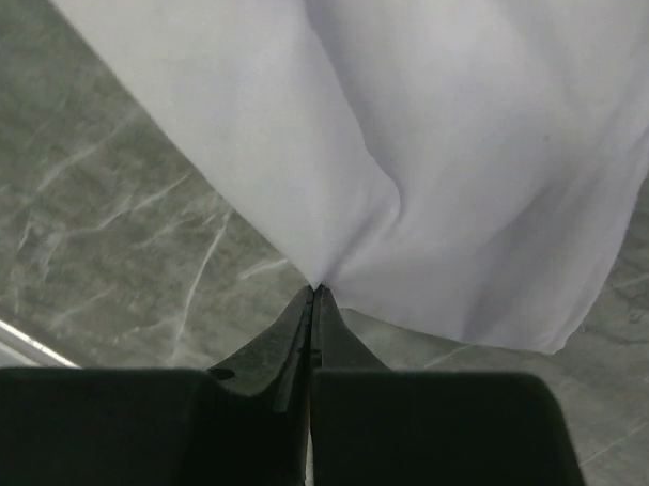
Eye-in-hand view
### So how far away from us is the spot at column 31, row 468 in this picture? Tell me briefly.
About 0.030 m.

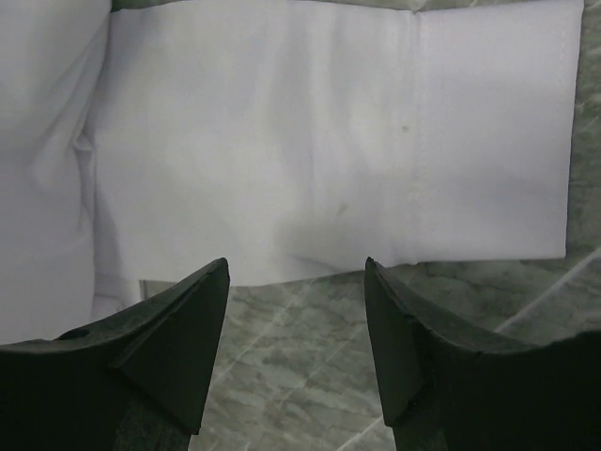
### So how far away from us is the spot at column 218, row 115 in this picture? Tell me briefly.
About 0.187 m.

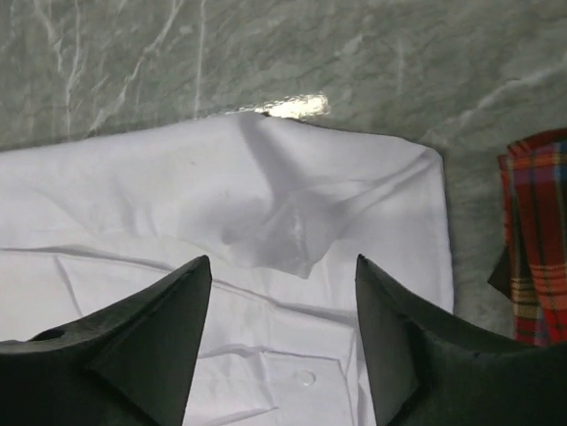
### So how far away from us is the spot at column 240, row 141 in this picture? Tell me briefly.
About 0.232 m.

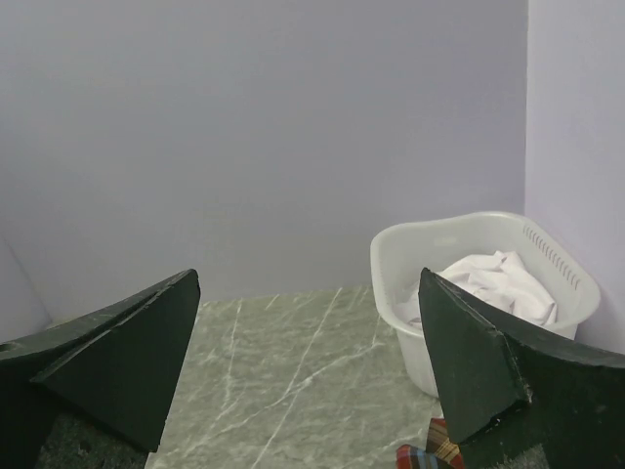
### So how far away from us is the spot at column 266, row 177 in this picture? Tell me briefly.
About 0.781 m.

